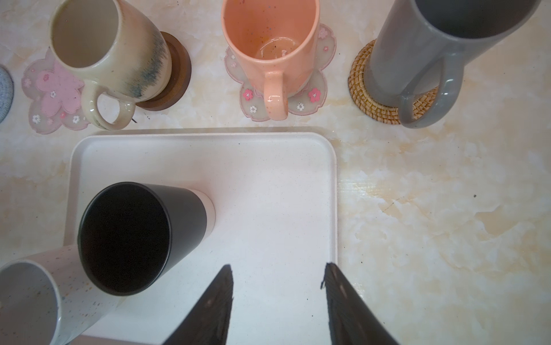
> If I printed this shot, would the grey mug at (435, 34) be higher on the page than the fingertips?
yes
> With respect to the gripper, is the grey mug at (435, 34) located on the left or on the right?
right
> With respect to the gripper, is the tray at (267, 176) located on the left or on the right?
left
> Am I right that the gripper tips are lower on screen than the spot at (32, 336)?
no
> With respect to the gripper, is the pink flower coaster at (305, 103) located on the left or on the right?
right
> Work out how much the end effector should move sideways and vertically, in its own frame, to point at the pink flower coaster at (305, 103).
40 millimeters right, then 40 millimeters up
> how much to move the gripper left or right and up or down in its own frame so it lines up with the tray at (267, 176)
11 millimeters left, then 39 millimeters down
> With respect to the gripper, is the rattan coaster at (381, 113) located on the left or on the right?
right
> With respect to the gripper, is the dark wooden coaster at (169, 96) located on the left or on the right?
left
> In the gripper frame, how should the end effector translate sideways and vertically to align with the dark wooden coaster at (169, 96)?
150 millimeters left, then 46 millimeters up
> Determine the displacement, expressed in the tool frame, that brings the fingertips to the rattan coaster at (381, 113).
132 millimeters right, then 34 millimeters up, then 177 millimeters forward
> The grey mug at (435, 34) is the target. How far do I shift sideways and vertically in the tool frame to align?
107 millimeters right, then 103 millimeters up
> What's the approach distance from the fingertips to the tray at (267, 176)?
approx. 158 millimeters
